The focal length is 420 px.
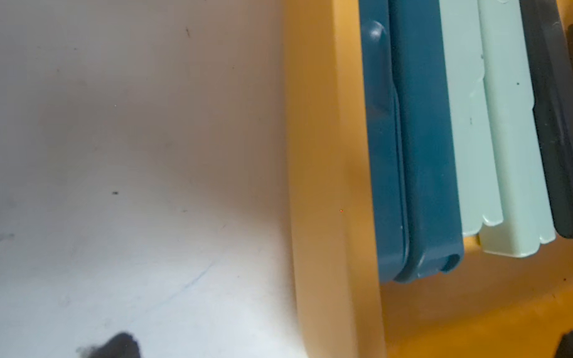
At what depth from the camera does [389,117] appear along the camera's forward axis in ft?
0.510

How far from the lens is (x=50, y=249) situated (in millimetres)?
144

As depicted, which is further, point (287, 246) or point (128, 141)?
point (287, 246)

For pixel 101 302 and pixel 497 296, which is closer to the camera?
pixel 101 302

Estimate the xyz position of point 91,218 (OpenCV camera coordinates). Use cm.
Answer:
(-6.0, 1.0, 14.8)

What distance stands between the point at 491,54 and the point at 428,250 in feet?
0.321

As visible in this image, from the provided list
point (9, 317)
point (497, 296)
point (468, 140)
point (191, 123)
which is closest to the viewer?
point (9, 317)

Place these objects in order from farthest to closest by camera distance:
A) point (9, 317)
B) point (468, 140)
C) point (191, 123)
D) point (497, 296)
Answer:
point (497, 296) → point (468, 140) → point (191, 123) → point (9, 317)

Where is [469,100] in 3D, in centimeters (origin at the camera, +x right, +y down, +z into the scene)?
(8.4, -3.4, 18.2)

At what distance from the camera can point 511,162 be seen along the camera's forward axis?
193 mm

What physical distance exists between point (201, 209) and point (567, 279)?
22.8cm

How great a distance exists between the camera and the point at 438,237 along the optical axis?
6.47 inches

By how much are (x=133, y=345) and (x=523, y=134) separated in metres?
0.185

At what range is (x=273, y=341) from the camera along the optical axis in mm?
174

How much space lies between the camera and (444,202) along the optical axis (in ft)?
0.545

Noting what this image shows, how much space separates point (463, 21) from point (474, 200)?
0.255ft

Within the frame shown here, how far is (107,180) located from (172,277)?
0.124 feet

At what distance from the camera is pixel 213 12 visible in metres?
0.164

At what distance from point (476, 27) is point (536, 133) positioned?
64mm

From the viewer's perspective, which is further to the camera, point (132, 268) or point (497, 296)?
point (497, 296)

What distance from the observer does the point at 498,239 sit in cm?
20.1

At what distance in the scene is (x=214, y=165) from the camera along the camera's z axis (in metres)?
0.165

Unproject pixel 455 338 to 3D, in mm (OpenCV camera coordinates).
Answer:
(81, 70, 204)
